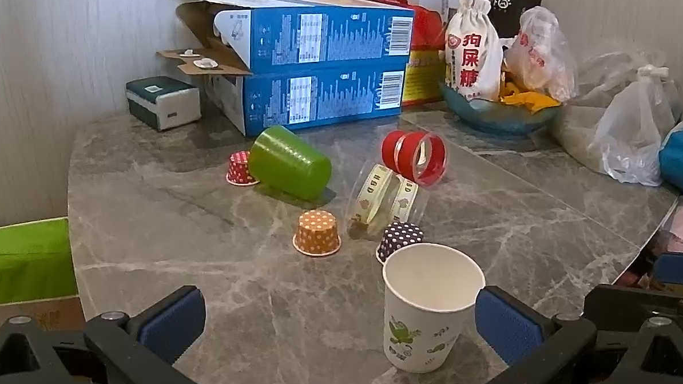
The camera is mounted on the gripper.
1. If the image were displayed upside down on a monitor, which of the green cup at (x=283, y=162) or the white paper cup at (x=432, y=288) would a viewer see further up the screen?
The white paper cup
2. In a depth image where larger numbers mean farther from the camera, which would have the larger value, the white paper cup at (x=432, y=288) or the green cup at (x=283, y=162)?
The green cup
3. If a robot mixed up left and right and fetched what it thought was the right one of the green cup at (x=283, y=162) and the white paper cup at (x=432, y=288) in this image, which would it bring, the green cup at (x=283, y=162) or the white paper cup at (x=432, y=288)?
The green cup
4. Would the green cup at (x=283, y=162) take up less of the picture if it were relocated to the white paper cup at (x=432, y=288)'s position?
No
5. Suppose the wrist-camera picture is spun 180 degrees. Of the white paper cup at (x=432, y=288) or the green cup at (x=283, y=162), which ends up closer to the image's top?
The white paper cup
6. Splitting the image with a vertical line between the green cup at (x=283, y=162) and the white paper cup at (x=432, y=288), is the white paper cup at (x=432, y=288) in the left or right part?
Right
